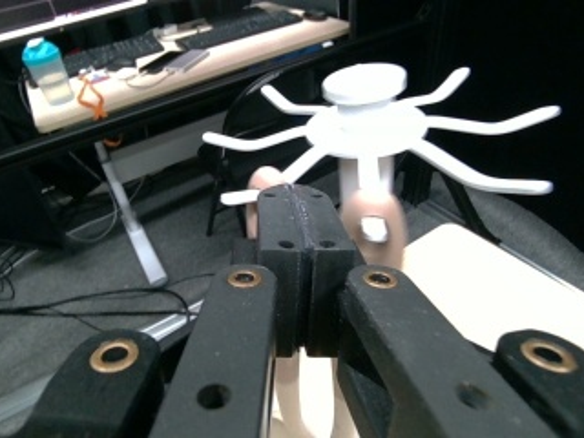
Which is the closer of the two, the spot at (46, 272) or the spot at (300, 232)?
spot at (300, 232)
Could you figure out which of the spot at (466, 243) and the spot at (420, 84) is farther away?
spot at (420, 84)
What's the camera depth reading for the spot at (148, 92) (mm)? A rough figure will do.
1038
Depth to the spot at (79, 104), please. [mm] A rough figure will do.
998
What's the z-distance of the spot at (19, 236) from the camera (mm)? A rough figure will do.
1562
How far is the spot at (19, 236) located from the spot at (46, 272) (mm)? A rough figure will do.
192
